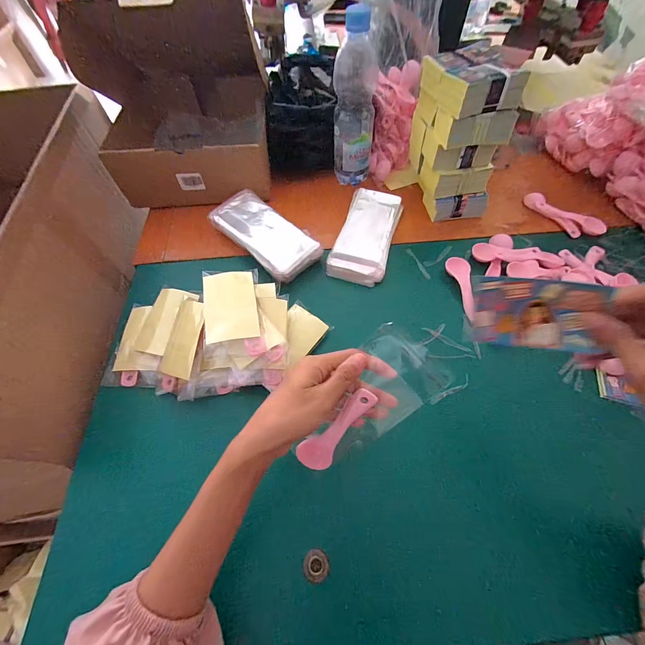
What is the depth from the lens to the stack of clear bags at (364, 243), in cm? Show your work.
Edges: (378, 191), (352, 283)
Physical span parallel to the image plane ≈ 16.2 cm
Apparent span = √((378 - 352)² + (283 - 191)²) = 96 px
Focal length ≈ 300 px
Distance from the camera = focal length × physical span / apparent span = 300 × 16.2 / 96 = 50.6 cm
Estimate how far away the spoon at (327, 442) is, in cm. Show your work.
Edges: (303, 465), (376, 396)
Physical span parallel to the image plane ≈ 9.4 cm
Apparent span = √((376 - 303)² + (465 - 396)²) = 100 px
Distance from the camera = focal length × physical span / apparent span = 300 × 9.4 / 100 = 28.2 cm
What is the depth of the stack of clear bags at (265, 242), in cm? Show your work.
Edges: (227, 200), (305, 269)
Physical span parallel to the image plane ≈ 17.1 cm
Apparent span = √((305 - 227)² + (269 - 200)²) = 104 px
Distance from the camera = focal length × physical span / apparent span = 300 × 17.1 / 104 = 49.3 cm
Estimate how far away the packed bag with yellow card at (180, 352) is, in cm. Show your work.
Edges: (190, 297), (166, 393)
Physical span parallel to the image plane ≈ 12.3 cm
Apparent span = √((190 - 166)² + (393 - 297)²) = 99 px
Distance from the camera = focal length × physical span / apparent span = 300 × 12.3 / 99 = 37.3 cm
